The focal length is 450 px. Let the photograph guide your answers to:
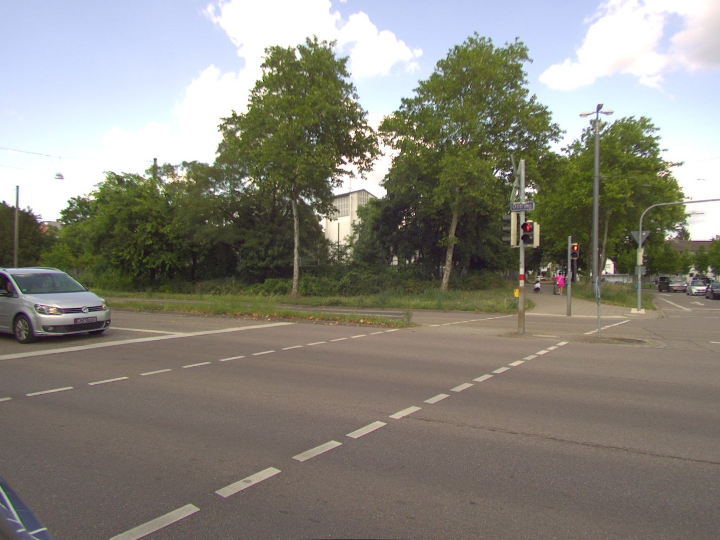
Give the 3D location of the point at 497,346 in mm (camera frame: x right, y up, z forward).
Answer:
(2825, -1534, 9278)

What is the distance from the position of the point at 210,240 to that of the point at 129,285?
10887 millimetres

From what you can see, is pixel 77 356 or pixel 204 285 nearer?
pixel 77 356

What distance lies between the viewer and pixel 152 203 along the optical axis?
30479 millimetres

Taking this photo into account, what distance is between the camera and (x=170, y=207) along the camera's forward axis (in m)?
32.1

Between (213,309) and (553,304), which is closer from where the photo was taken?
(213,309)

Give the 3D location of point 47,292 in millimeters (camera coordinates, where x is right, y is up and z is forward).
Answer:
(-7812, -545, 11172)

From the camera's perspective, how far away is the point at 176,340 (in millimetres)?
9934

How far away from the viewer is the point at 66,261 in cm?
4752

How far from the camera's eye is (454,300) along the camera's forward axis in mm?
23294

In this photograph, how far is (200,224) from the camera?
112 ft

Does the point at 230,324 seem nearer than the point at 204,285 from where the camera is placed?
Yes

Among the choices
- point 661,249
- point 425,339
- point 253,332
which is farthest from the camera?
point 661,249

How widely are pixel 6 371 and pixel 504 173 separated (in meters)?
22.5

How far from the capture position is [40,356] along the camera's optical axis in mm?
8216

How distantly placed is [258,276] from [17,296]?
23762mm

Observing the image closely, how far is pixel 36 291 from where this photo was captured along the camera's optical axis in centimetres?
1111

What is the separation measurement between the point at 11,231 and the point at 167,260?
35.7 m

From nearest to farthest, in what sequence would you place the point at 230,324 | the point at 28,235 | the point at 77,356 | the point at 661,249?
the point at 77,356 < the point at 230,324 < the point at 28,235 < the point at 661,249

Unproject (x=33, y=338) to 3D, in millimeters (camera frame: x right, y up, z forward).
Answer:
(-7010, -1417, 9585)

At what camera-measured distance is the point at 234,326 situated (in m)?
12.7

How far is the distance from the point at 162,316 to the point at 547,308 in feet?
57.1

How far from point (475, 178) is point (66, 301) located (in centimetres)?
1795
